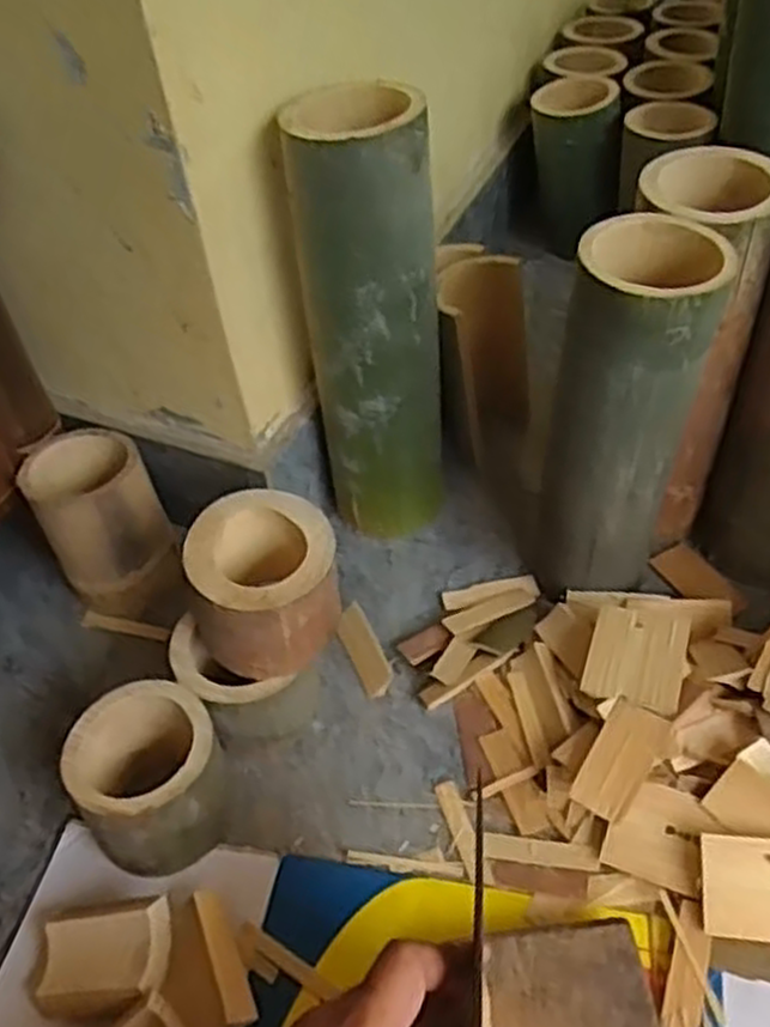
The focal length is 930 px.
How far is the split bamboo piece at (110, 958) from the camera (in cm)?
50.5
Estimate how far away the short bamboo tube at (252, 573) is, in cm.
58.4
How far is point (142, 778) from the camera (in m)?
0.54
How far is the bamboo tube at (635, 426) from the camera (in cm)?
60.0
